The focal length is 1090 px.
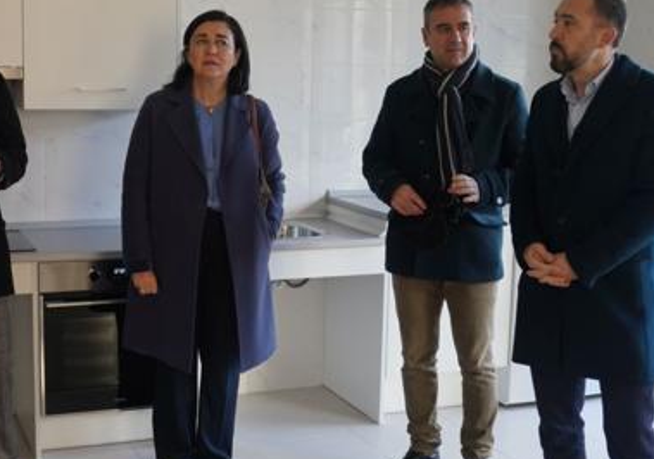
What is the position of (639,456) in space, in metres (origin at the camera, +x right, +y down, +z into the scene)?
(0.78, 0.57, 2.72)

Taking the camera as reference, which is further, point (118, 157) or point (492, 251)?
point (118, 157)

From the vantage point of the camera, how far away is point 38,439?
146 inches

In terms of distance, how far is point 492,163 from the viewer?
331cm

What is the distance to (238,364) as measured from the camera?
3444mm

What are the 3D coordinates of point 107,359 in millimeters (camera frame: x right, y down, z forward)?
(-765, 455, 3775)

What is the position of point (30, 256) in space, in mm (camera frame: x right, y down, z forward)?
(-969, 87, 3528)

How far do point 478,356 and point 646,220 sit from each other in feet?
3.21

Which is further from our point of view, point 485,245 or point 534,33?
point 534,33

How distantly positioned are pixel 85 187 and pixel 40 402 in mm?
895

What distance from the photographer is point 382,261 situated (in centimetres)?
404

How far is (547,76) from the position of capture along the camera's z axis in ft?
16.2

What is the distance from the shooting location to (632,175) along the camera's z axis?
2631 mm

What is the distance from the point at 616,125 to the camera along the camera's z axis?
8.65 ft

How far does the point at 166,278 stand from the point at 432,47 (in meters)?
1.07

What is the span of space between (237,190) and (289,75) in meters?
1.23

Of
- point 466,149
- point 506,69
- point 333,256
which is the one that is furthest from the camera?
point 506,69

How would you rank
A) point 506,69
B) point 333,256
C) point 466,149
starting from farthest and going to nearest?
point 506,69 → point 333,256 → point 466,149

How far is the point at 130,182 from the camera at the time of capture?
10.8 feet

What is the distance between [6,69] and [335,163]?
149cm

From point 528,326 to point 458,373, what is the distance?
5.24 feet

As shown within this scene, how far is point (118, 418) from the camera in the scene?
3.86 m

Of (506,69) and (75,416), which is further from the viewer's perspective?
(506,69)
